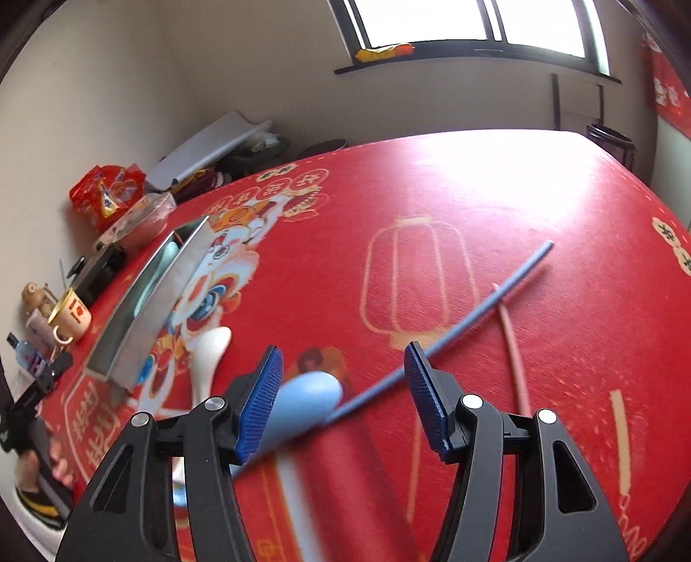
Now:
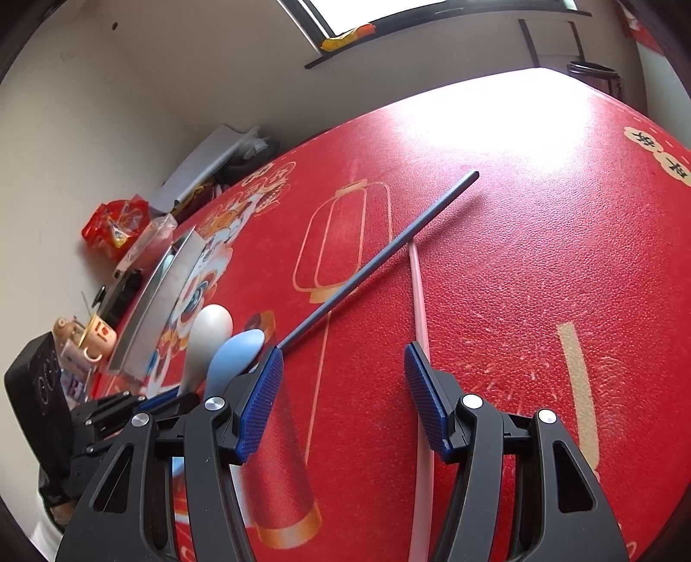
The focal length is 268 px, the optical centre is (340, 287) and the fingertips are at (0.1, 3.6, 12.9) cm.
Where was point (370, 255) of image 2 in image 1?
[458, 307]
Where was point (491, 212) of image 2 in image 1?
[563, 285]
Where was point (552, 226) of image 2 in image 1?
[608, 306]
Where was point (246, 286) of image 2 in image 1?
[289, 307]
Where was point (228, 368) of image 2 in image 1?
[293, 415]
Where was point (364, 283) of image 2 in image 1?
[460, 338]
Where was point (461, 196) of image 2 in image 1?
[539, 263]
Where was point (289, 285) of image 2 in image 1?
[355, 319]
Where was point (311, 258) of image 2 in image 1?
[381, 293]
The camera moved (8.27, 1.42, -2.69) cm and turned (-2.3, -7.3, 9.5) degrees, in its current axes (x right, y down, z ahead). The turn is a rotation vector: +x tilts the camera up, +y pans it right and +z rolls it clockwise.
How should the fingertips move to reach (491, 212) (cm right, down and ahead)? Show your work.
In image 1: (563, 285)
Lens distortion: too large to triangulate
Estimated depth ~ 15.6 cm
Right of the camera ~ 10.3 cm
Down from the camera ~ -5.1 cm
From the fingertips = (right, down, depth) - fingertips = (10.3, -5.1, 15.6) - (0.1, 3.6, 12.9) = (10.2, -8.7, 2.7) cm
Between the fingers? no
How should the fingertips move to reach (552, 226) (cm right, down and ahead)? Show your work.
In image 1: (608, 306)
Lens distortion: too large to triangulate
Estimated depth ~ 12.4 cm
Right of the camera ~ 13.2 cm
Down from the camera ~ -3.8 cm
From the fingertips = (right, down, depth) - fingertips = (13.2, -3.8, 12.4) - (0.1, 3.6, 12.9) = (13.1, -7.4, -0.5) cm
Between the fingers? no
